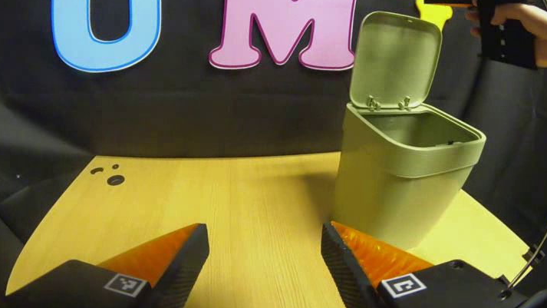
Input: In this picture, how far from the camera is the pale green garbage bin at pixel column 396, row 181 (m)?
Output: 0.299
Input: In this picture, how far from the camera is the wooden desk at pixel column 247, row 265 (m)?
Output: 0.400
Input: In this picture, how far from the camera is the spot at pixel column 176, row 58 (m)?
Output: 0.459
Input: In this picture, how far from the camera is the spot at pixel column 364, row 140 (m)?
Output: 0.355
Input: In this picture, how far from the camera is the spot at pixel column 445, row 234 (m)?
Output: 0.435
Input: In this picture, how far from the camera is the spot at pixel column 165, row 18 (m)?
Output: 0.393
